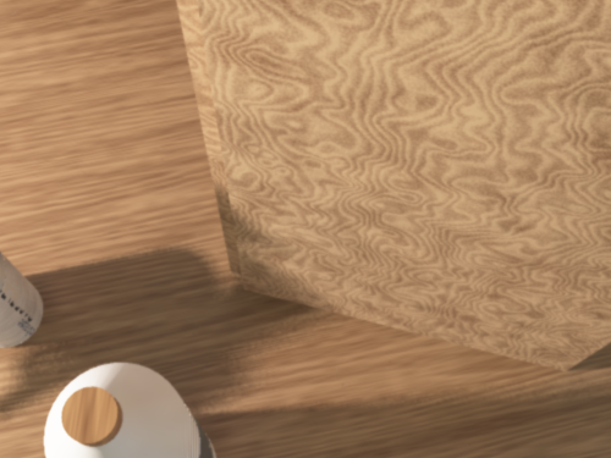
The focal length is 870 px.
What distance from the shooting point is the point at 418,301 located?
2.308 ft

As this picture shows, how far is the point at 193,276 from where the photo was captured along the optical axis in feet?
2.653

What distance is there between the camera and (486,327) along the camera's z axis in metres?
0.723

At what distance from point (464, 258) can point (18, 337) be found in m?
0.409

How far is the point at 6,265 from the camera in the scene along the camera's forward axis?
691 mm

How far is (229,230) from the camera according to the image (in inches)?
27.12

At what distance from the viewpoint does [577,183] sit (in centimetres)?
45.2

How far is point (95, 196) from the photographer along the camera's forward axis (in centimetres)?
83.5

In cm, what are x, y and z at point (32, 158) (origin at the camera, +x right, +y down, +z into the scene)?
(-26.9, -7.0, 84.8)

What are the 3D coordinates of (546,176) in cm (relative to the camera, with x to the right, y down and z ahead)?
(12.5, -2.7, 45.3)

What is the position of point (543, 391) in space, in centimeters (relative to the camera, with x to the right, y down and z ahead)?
(21.1, 14.5, 77.8)

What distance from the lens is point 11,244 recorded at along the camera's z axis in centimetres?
81.6

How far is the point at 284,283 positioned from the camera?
756 millimetres

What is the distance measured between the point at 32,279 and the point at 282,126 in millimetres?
421
